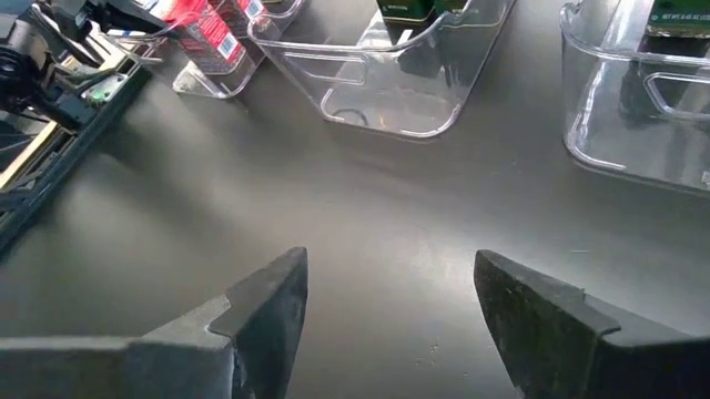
Q: Identify the one closer to the camera: the spot at (595, 129) or the spot at (88, 311).
A: the spot at (595, 129)
Q: How far is the spot at (262, 91) from me, looking through this camera? I need it in millimetres.
A: 441 mm
Q: what is distance of the spot at (452, 80) to the camera
I need it in millimetres.
A: 285 mm
